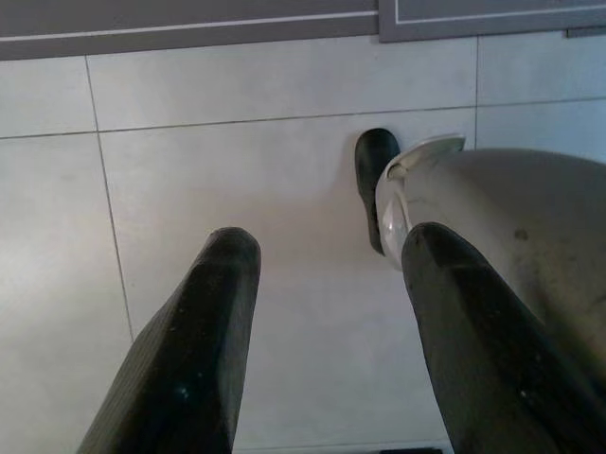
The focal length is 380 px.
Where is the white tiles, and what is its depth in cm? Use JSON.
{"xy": [238, 94], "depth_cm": 56.2}
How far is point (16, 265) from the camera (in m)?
0.624
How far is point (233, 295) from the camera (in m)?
0.069
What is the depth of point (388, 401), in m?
0.666
